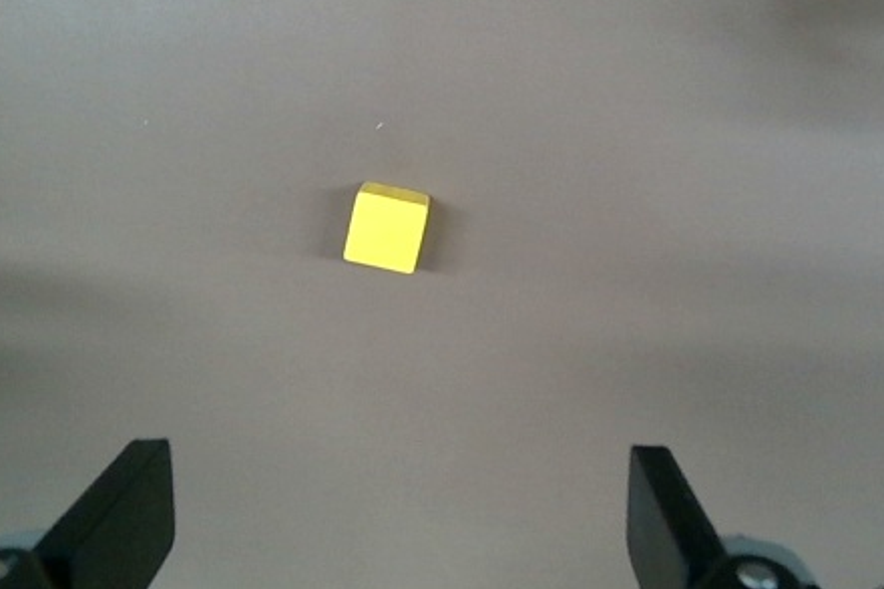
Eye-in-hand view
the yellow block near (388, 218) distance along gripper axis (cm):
37
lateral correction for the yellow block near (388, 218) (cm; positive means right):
-3
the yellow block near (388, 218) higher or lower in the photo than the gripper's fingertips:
higher
